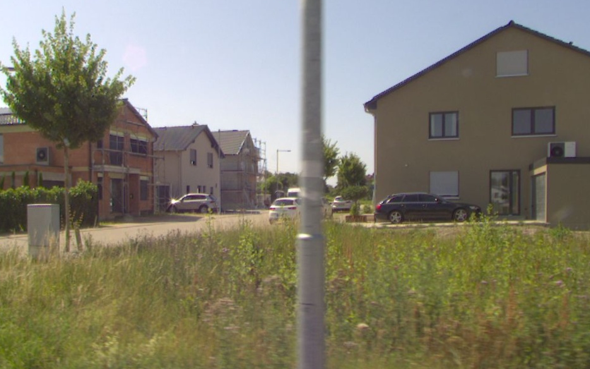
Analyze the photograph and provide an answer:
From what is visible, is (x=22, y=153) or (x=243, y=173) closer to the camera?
(x=22, y=153)

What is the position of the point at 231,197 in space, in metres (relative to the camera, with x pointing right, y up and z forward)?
(-7.10, -1.39, 68.54)

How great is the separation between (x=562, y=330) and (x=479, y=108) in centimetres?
2784

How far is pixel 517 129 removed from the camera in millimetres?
31826

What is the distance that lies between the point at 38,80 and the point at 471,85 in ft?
74.5

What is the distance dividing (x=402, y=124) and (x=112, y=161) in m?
19.0

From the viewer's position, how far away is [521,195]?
31.6 metres

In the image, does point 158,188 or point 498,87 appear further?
point 158,188

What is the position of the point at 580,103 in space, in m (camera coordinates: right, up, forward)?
(13.26, 3.61, 31.11)

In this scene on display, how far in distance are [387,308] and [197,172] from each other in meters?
50.2

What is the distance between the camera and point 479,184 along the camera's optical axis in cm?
3201

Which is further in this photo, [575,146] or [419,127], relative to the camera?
[419,127]

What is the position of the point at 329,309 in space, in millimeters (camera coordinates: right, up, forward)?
(479, -1744, 9064)

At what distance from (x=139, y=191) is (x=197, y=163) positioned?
1395 cm

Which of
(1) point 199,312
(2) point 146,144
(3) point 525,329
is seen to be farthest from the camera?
(2) point 146,144

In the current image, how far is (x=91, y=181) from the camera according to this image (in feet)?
123

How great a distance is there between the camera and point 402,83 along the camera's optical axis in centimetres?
3285

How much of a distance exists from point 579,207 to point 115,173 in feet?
90.5

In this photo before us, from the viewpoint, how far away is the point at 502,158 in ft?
104

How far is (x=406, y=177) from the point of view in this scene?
32792mm

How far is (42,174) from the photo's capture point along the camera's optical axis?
3241cm

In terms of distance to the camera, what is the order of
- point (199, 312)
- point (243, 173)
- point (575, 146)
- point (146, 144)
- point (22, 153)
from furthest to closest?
point (243, 173) → point (146, 144) → point (22, 153) → point (575, 146) → point (199, 312)

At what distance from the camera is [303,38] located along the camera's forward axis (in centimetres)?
289
